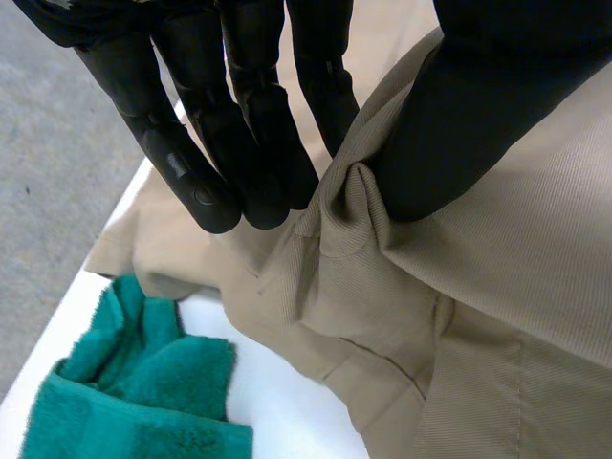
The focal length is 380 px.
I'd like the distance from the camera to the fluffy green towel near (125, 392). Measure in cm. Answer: Depth: 20.3 cm.
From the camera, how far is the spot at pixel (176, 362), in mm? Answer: I'd estimate 210 mm.
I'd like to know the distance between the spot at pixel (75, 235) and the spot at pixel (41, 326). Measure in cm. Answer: Approximately 13.2 cm.
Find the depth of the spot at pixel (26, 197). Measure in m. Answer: Its depth is about 0.464 m.
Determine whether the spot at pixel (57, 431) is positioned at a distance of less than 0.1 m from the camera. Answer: no
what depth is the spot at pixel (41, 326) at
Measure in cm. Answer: That's 50.6 cm.
